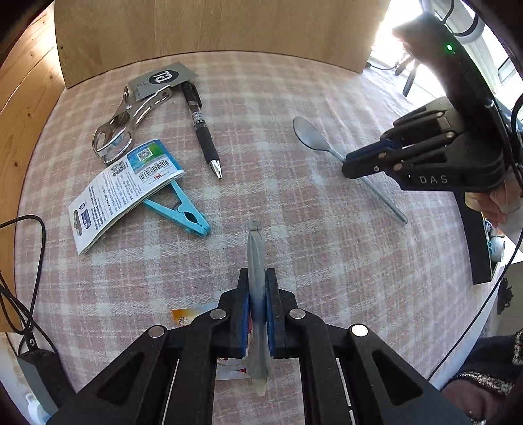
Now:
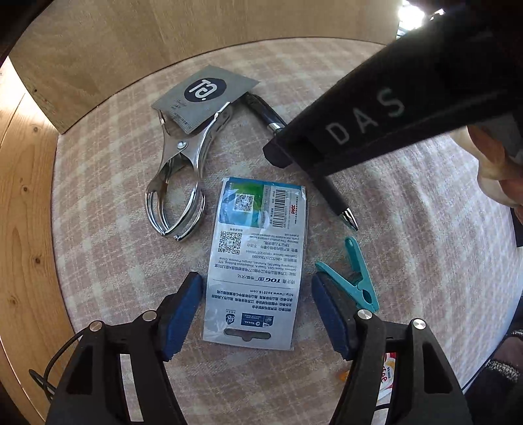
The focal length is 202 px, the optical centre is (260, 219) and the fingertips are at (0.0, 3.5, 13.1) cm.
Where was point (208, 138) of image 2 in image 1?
[146, 106]
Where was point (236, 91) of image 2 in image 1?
[181, 80]
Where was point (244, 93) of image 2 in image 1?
[184, 81]
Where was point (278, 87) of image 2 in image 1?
[215, 82]
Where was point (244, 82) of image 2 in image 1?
[190, 75]
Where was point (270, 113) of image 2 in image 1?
[194, 97]
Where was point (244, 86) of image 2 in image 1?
[188, 77]
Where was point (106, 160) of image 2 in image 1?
[87, 111]
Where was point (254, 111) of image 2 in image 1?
[184, 94]
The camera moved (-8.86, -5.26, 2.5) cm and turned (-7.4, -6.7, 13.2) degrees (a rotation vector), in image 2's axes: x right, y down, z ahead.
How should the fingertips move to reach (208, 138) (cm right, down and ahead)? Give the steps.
In image 1: (146, 106)
Lens distortion: too large to triangulate
Estimated depth ≈ 13.7 cm
Right of the camera ≈ -3.8 cm
Down from the camera ≈ -6.0 cm
From the fingertips = (right, down, depth) - fingertips = (-3.8, -6.0, 13.7) - (0.0, 3.5, 13.1) = (-3.8, -9.5, 0.6) cm
Between the fingers? no
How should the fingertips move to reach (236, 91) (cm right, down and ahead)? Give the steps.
In image 1: (181, 80)
Lens distortion: too large to triangulate
Estimated depth ≈ 14.5 cm
Right of the camera ≈ -2.0 cm
Down from the camera ≈ -10.9 cm
From the fingertips = (right, down, depth) - fingertips = (-2.0, -10.9, 14.5) - (0.0, 3.5, 13.1) = (-2.0, -14.4, 1.4) cm
Between the fingers? no
